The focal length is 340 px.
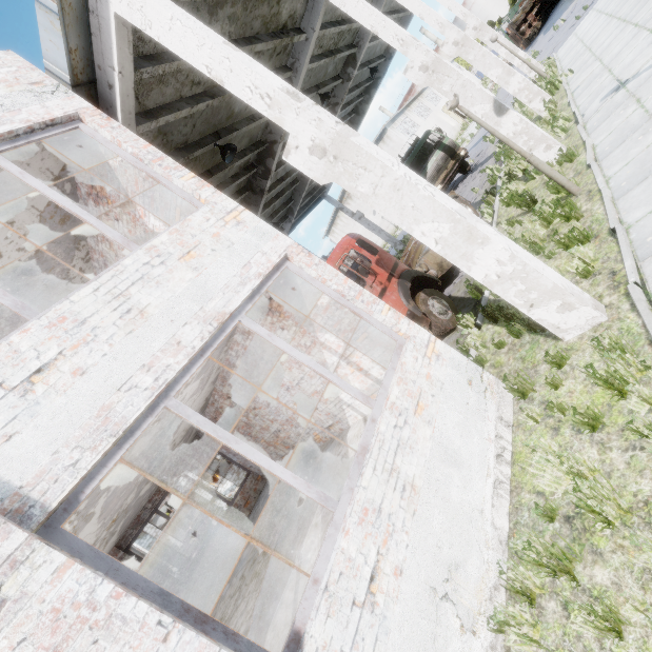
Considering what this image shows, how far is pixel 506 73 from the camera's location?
13.0 metres

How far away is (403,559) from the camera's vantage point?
3289 mm

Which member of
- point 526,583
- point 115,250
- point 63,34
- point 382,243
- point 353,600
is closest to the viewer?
point 353,600

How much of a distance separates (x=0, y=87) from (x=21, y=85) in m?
0.25

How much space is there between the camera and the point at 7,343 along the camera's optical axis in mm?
2914

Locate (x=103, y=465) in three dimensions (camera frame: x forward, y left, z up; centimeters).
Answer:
(283, 188, -118)

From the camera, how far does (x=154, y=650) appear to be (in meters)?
2.17

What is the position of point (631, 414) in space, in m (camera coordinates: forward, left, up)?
(3.48, -3.14, -0.91)

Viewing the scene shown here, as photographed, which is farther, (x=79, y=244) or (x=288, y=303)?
(x=79, y=244)

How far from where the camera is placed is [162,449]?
292 inches

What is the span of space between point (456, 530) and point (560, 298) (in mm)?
3243

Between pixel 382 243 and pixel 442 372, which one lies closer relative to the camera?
pixel 442 372

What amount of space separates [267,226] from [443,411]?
3.63m

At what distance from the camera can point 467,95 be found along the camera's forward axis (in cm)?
912

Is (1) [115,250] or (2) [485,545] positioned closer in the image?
(2) [485,545]

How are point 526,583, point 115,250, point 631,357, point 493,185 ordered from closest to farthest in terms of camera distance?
point 526,583
point 631,357
point 115,250
point 493,185

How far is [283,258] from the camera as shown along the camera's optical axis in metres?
4.99

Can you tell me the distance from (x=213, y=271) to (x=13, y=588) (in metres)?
3.20

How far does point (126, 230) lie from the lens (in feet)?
19.8

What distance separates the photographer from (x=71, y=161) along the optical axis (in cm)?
544

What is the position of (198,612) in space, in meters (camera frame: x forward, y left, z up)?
(2.58, 0.99, -2.22)

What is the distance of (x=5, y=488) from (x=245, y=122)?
34.6ft

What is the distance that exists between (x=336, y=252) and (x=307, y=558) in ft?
20.6
